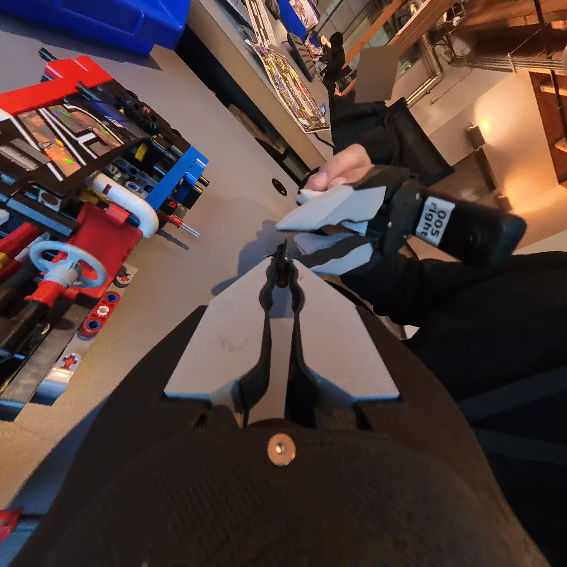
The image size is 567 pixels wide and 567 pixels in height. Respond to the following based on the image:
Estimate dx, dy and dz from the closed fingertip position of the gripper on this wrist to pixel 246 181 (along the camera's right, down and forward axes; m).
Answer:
(-0.051, -0.124, 0.172)

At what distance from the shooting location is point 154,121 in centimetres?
15.5

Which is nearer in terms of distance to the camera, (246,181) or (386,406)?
(386,406)

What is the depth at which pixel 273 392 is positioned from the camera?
19.2 centimetres

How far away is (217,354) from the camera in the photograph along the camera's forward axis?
75 mm

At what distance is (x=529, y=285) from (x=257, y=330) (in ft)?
1.067

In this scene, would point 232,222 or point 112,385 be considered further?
point 232,222

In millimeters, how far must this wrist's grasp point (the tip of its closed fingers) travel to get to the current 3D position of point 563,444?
225

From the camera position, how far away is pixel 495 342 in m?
0.228

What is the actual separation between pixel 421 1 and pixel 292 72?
23.621 feet

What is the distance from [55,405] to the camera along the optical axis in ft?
0.341

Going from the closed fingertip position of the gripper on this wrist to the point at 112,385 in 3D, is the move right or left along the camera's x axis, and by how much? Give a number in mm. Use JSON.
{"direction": "left", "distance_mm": 87}

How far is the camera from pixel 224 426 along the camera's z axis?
2.23 inches

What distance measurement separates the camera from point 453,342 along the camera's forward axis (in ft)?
0.821

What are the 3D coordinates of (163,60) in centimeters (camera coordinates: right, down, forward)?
(-15.8, -29.3, 31.3)

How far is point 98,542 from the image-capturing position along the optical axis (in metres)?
0.039

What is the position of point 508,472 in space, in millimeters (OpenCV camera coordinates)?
(158, 133, 167)

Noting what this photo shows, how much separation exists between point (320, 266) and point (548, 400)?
20.0cm

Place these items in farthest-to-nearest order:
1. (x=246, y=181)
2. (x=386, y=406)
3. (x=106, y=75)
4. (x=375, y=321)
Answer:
(x=246, y=181)
(x=106, y=75)
(x=375, y=321)
(x=386, y=406)

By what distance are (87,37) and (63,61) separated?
154 millimetres

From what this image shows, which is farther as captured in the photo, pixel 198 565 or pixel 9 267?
pixel 9 267

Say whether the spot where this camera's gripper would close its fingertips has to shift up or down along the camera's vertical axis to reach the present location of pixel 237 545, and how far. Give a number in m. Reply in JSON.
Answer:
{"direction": "down", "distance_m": 0.057}

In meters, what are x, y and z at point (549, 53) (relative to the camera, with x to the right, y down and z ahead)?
(3.731, -3.230, 3.333)

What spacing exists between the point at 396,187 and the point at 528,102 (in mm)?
6567

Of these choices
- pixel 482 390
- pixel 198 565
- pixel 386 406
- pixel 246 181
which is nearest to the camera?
pixel 198 565

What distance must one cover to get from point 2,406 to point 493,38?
7.202 m

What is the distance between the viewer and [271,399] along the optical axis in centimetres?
18.8
